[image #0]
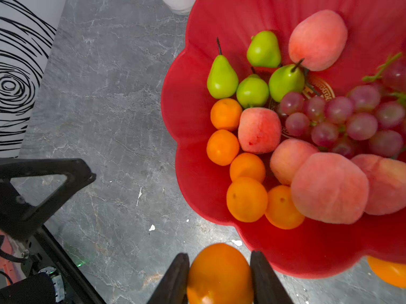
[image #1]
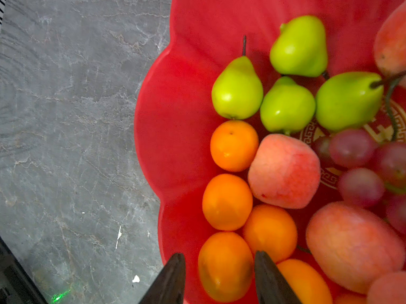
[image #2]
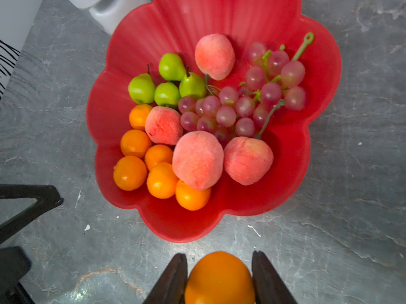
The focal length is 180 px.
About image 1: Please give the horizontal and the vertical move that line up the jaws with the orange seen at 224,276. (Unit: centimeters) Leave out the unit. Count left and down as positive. (-0.4, +0.4)
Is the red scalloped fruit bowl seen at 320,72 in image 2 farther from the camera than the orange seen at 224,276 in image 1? Yep.
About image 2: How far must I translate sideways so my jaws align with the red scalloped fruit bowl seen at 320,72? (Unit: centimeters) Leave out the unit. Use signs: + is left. -8.2
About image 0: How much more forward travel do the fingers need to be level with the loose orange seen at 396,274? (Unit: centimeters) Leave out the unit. 1.4
